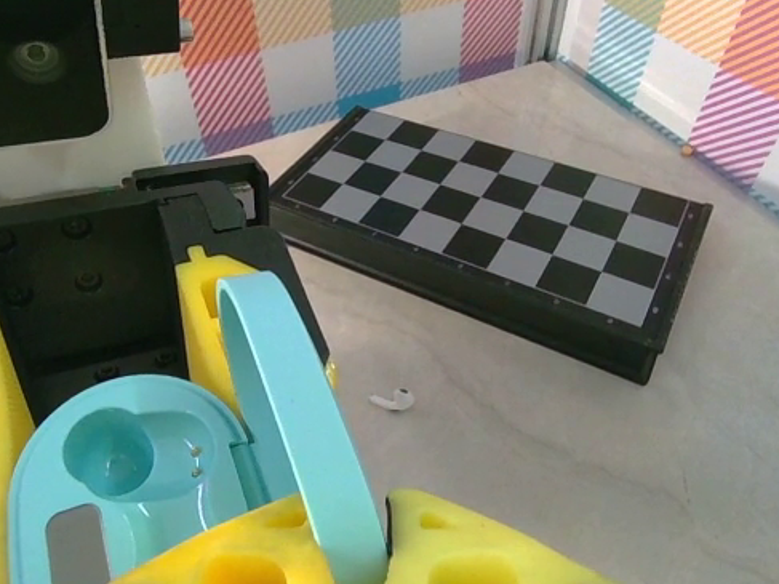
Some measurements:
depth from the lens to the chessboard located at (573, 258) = 50.1 cm
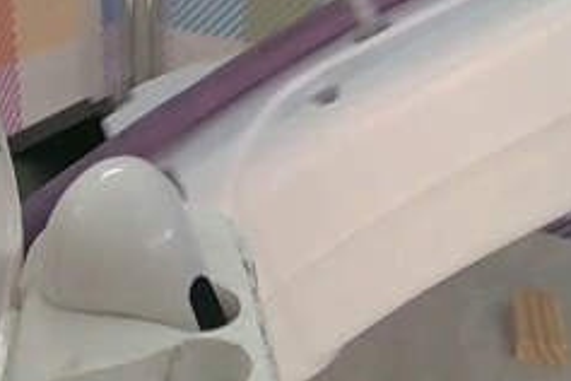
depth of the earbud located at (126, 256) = 7.6 cm
